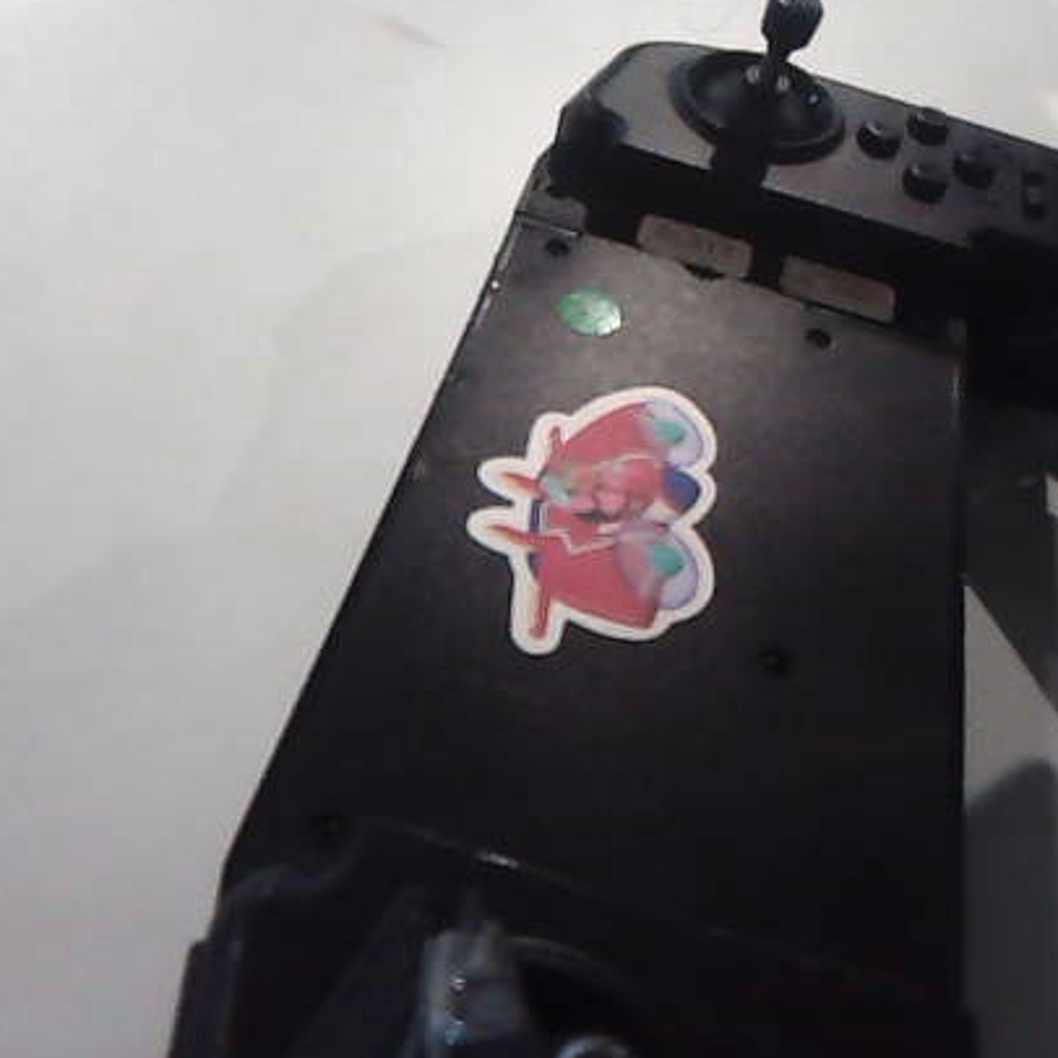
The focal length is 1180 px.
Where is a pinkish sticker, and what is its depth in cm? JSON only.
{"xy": [608, 488], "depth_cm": 16.3}
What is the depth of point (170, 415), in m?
0.192
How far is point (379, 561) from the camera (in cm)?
14.9
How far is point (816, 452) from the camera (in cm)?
17.6
